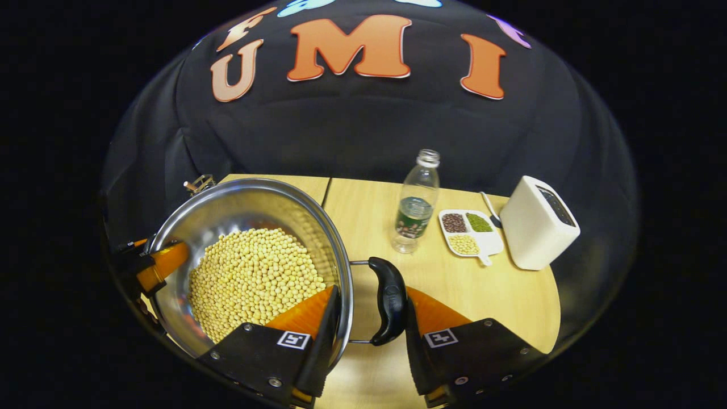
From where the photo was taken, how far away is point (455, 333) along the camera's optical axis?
63 millimetres

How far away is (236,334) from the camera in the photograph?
0.06 meters

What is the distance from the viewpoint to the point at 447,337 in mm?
61

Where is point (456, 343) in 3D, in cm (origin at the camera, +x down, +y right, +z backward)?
(5.9, 4.2, -5.5)

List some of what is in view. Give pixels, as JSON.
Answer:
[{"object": "water bottle", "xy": [417, 201]}, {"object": "divided tray", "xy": [471, 236]}]

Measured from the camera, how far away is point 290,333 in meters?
0.07

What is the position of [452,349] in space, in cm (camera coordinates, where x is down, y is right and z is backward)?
(6.0, 3.8, -5.2)

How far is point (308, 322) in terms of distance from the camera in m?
0.09

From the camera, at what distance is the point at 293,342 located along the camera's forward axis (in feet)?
0.20

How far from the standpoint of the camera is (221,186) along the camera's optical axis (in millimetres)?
202

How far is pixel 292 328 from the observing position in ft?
0.27
